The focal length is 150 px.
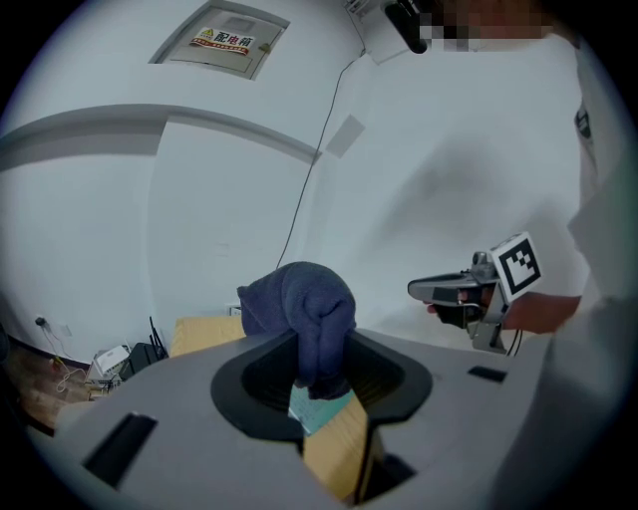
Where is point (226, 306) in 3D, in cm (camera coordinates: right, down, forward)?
(-45.5, 25.5, 65.2)

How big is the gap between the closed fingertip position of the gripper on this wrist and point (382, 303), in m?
0.455

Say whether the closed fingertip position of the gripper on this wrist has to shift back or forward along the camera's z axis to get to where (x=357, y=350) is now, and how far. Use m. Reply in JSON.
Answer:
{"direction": "back", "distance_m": 0.033}

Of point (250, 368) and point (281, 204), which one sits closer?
point (250, 368)

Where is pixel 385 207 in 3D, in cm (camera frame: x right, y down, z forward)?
(23.9, -17.1, 50.6)

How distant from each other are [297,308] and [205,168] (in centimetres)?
65.9

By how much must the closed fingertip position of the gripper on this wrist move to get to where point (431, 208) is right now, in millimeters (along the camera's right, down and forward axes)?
(324, -191, 268)

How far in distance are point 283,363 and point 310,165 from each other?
786mm

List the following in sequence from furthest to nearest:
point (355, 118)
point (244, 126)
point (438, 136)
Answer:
point (355, 118), point (244, 126), point (438, 136)

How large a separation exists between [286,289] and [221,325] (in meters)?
0.531

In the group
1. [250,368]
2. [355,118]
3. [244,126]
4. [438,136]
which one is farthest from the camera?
[355,118]

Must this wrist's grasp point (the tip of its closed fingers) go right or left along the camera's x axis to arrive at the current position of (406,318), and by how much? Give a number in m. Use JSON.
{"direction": "right", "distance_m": 0.268}

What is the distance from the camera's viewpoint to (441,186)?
349 millimetres

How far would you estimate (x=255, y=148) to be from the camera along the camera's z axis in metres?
0.524

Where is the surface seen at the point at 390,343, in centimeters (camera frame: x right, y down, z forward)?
(3.8, 4.7, 6.9)

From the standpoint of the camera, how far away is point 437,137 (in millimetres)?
336

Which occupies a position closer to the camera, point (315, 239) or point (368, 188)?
point (368, 188)

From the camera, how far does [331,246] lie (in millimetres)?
726

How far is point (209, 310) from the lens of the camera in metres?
0.609

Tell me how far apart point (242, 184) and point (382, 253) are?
2.000ft

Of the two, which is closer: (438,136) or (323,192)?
(438,136)

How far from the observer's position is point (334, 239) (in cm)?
71.5

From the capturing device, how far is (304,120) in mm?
533

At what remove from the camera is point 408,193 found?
1.429 ft

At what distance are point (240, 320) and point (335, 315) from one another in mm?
568

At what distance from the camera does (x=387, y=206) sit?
499 millimetres

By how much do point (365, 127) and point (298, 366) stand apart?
34.00 inches
